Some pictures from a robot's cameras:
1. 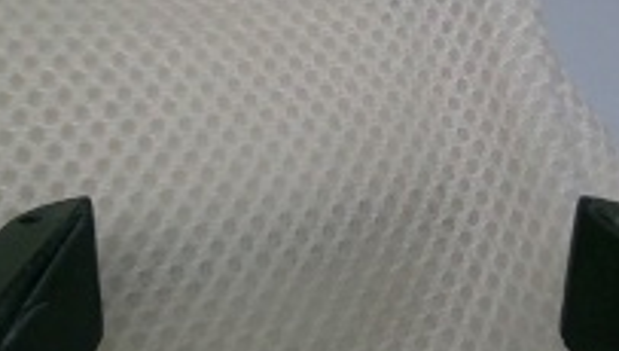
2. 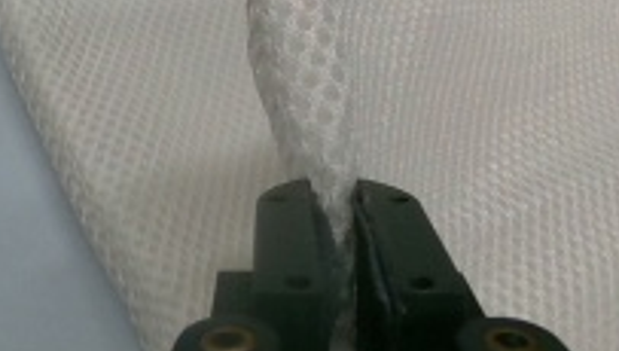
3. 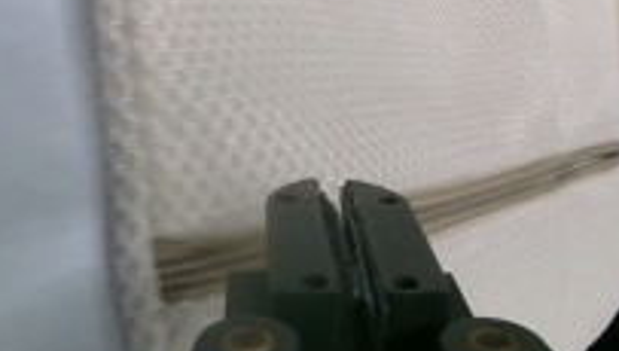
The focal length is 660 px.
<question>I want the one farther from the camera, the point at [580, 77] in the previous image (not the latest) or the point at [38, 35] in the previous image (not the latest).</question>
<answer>the point at [580, 77] in the previous image (not the latest)</answer>
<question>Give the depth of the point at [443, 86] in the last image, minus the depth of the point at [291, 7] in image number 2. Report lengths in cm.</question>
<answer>13 cm</answer>
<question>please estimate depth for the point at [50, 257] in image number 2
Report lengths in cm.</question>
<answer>roughly 17 cm</answer>
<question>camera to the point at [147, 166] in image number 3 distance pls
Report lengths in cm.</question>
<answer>roughly 13 cm</answer>
